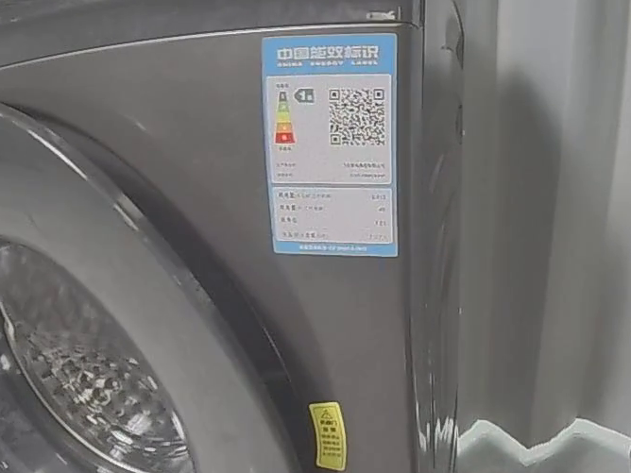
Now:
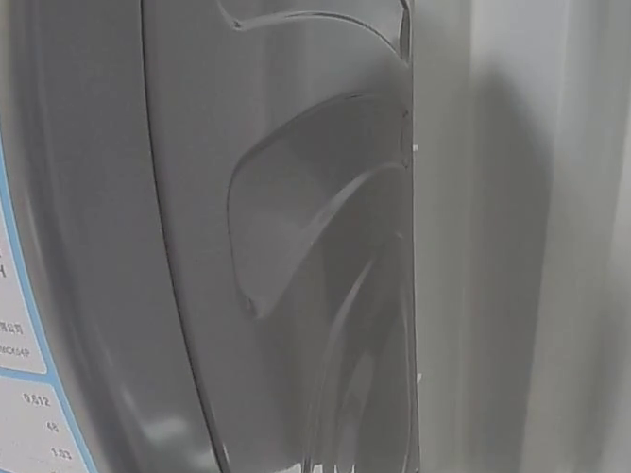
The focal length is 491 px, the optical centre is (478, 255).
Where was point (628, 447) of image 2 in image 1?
[623, 389]
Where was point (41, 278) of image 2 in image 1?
[403, 151]
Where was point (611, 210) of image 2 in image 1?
[607, 188]
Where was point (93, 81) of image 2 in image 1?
[422, 86]
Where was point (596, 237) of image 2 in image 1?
[595, 210]
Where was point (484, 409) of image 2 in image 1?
[504, 353]
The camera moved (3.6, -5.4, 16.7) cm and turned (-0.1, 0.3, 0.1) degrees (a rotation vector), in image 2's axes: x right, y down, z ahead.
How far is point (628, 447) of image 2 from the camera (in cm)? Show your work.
Match in image 1: (623, 389)
Lens distortion: too large to triangulate
Depth by eye ≈ 75.8 cm
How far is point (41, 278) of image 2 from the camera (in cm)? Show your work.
Match in image 1: (403, 151)
Lens distortion: too large to triangulate
Depth by eye ≈ 6.5 cm
